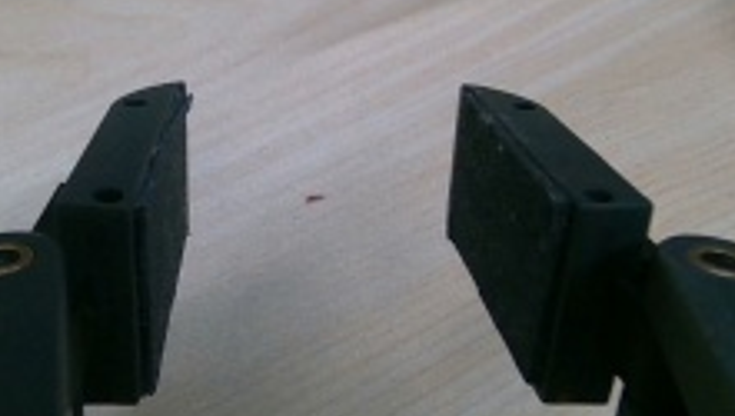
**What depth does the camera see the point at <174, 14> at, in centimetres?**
15.9 centimetres

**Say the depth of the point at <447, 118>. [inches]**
6.5 inches

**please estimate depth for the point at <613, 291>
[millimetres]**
86 millimetres

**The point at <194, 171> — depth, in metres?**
0.142 metres

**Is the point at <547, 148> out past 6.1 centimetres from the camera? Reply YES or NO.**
YES

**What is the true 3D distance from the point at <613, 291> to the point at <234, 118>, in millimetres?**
90 millimetres

